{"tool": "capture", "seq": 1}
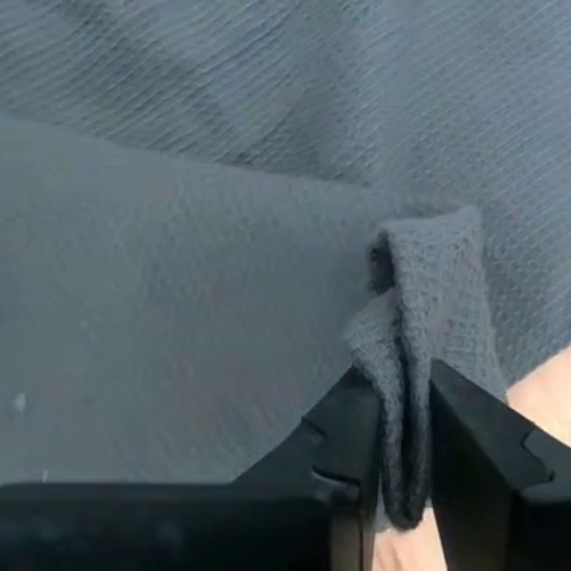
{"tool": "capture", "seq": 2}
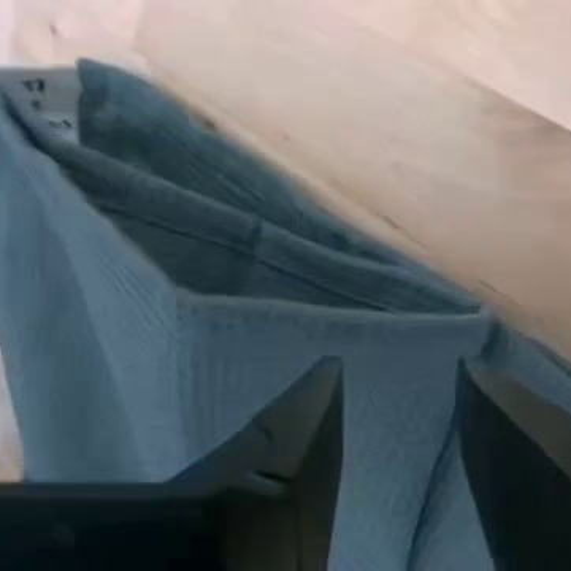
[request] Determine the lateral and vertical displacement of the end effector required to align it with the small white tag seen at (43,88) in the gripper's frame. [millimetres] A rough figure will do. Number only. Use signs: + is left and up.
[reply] (135, 60)
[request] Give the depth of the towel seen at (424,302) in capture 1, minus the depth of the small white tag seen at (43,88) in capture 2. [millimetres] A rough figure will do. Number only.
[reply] -87
